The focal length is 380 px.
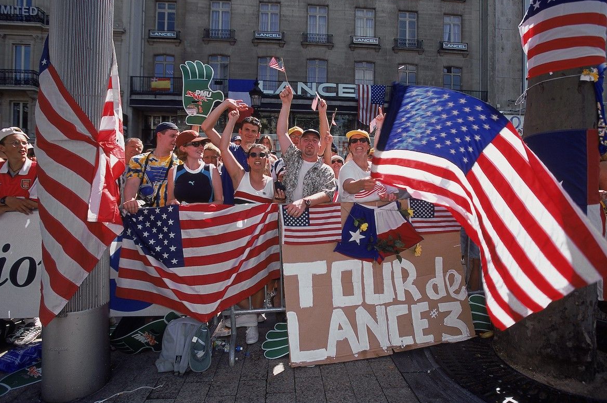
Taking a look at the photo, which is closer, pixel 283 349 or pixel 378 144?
pixel 378 144

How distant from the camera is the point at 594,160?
341cm

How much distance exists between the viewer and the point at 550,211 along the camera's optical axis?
2.59 metres

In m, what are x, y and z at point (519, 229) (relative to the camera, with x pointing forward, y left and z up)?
(2.71, -1.55, -0.20)

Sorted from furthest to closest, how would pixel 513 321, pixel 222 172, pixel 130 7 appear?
pixel 130 7 → pixel 222 172 → pixel 513 321

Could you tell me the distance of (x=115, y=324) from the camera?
4579mm

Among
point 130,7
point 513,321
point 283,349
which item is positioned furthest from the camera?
point 130,7

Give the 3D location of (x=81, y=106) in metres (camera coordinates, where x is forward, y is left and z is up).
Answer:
(3.26, 1.91, 0.82)

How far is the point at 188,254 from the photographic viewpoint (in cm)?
402

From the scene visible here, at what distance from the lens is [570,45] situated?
3.37 meters

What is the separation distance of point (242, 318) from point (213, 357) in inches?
21.5

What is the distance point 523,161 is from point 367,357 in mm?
2307

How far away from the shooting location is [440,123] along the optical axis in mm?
3195

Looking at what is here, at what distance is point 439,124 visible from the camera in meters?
3.19

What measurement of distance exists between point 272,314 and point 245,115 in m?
2.72

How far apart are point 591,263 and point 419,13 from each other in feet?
92.8

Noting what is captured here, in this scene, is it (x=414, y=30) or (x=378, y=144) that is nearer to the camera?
(x=378, y=144)

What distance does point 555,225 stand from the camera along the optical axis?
252 centimetres

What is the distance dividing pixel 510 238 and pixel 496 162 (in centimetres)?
62

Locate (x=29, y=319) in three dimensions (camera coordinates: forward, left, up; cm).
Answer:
(468, 339, -146)

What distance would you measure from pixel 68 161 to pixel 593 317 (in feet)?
15.8

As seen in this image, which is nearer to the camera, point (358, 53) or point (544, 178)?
point (544, 178)

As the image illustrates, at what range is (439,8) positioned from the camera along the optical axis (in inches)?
1041
